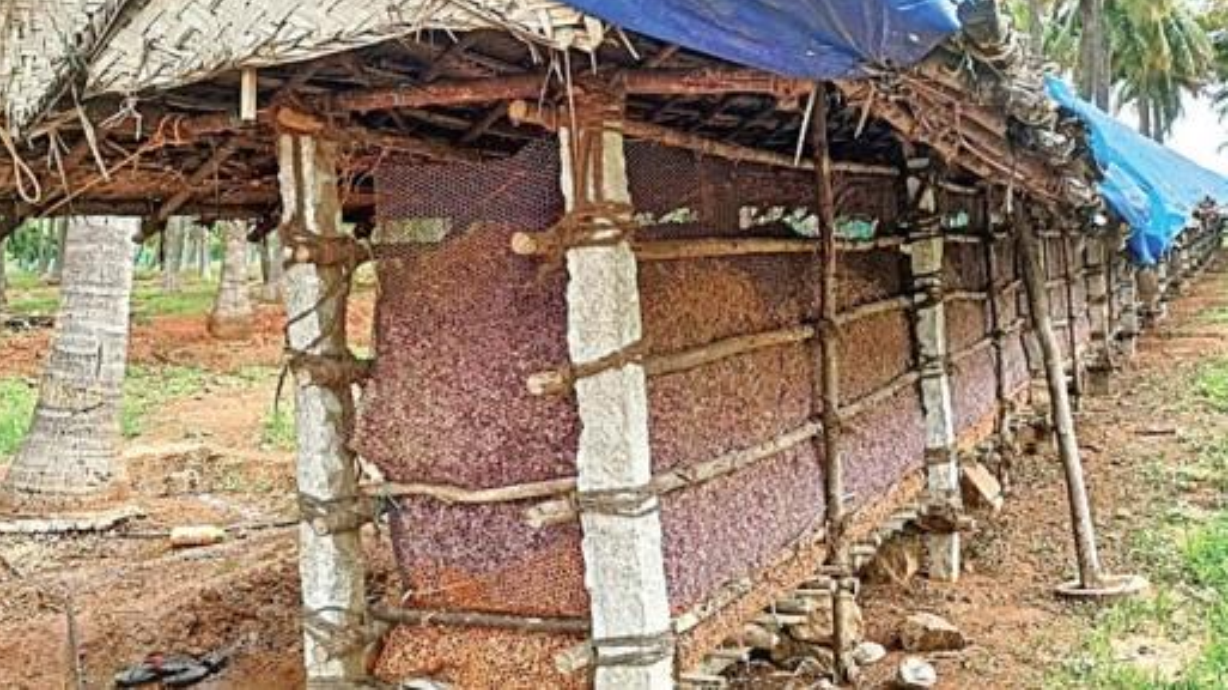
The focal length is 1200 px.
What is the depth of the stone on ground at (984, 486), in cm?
775.8
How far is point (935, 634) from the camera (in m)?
5.71
